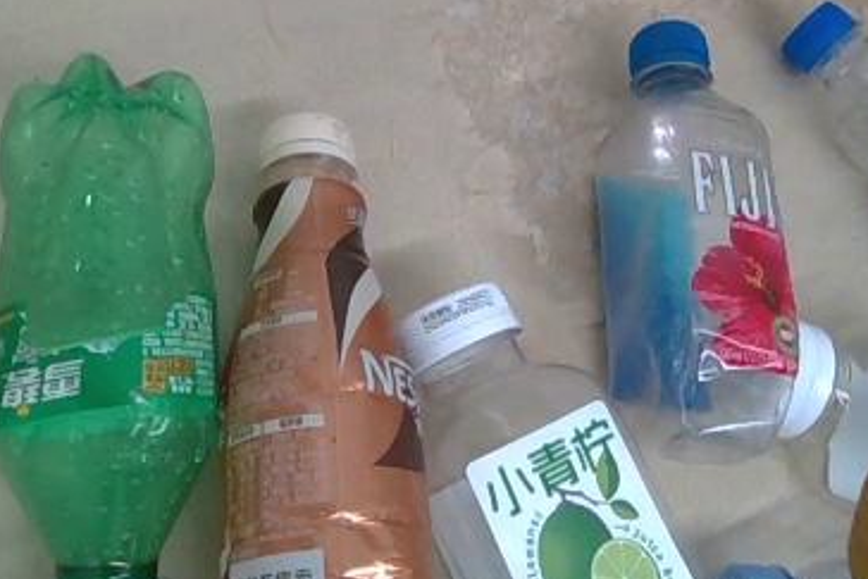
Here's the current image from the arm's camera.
Nudge the green bottle at (103, 337) a little rightward in the picture: are the brown bottle at (327, 532) and the green bottle at (103, 337) then closer together or further apart?
Options: closer together | further apart
closer together
Is a rightward move in the image the correct choice for getting from the green bottle at (103, 337) to the brown bottle at (327, 532)?
Options: yes | no
yes
